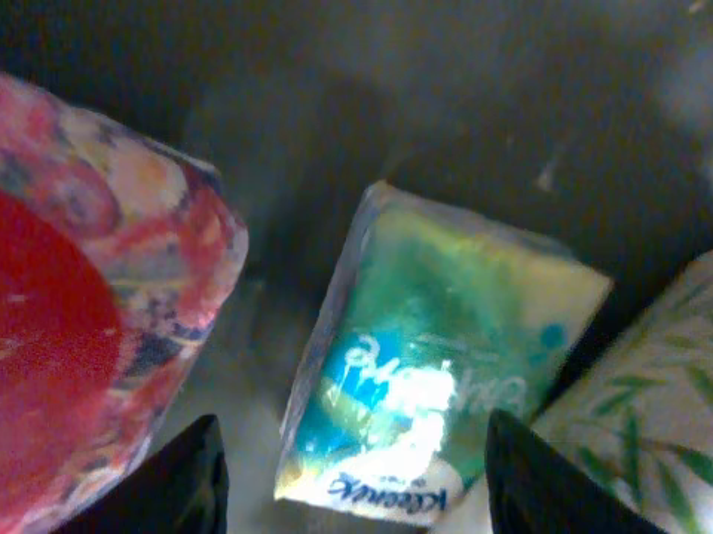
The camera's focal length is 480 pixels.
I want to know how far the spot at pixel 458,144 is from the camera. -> About 11.4 cm.
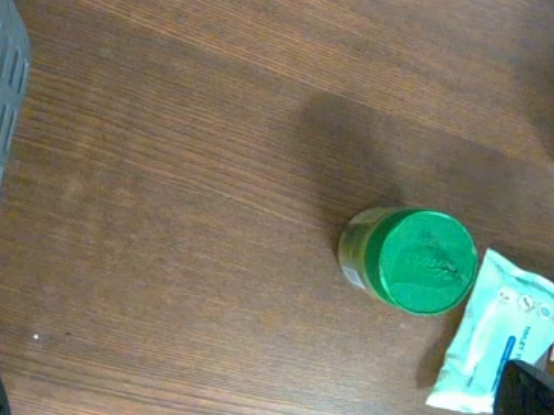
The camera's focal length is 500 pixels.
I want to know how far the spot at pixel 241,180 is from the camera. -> About 37.5 cm.
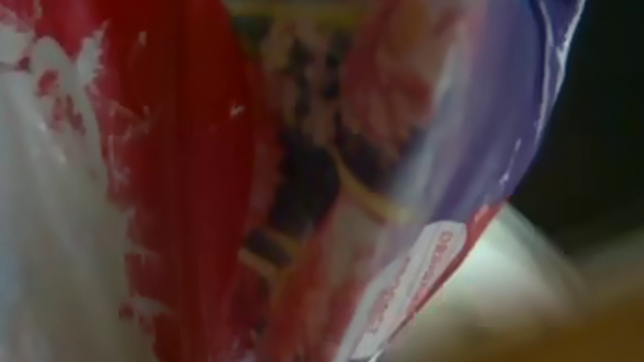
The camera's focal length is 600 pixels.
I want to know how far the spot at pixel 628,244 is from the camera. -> About 86.1 cm.
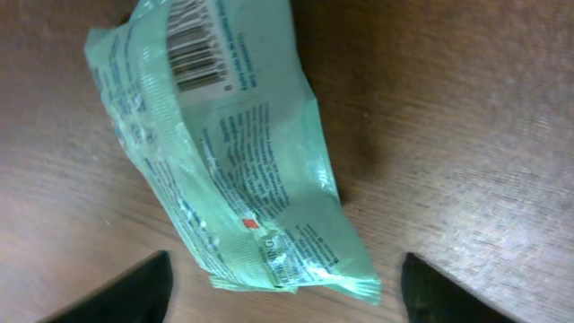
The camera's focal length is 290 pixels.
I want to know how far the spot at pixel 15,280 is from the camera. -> About 25.9 cm.
